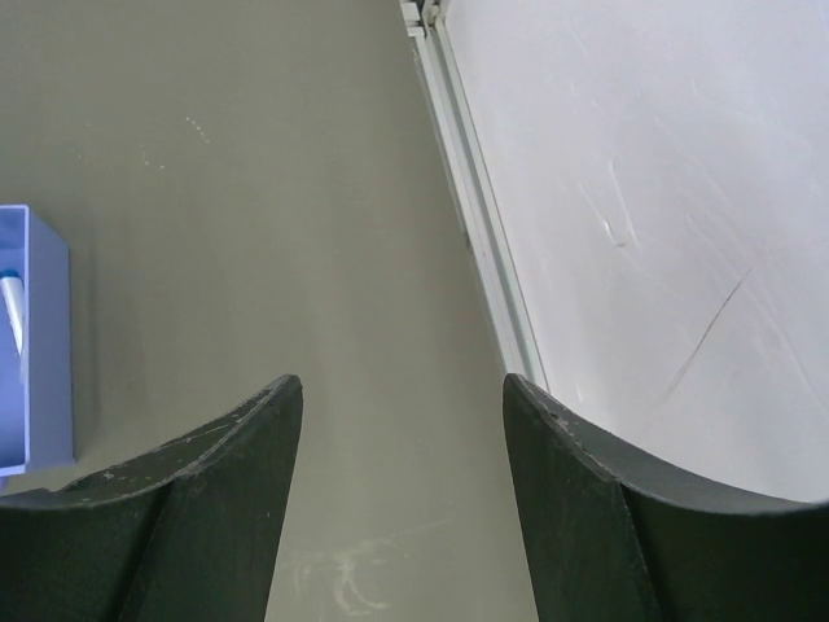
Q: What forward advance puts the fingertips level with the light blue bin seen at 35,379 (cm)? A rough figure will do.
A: 9
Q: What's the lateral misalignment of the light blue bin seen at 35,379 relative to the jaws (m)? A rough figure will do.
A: 0.23 left
